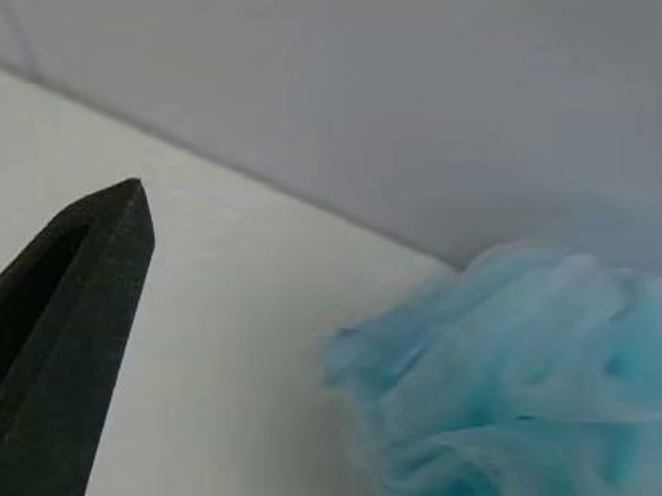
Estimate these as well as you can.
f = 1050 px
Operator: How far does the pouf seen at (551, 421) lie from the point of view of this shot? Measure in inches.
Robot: Its depth is about 13.5 in.
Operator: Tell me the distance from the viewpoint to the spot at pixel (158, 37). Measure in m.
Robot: It's 0.460 m away.
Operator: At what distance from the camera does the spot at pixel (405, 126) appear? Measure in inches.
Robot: It's about 16.3 in away.
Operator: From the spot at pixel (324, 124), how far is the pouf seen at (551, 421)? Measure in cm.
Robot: Straight line: 16.9 cm.
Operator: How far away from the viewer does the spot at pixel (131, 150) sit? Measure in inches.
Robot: It's 21.1 in away.
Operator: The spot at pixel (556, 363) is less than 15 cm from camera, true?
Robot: no
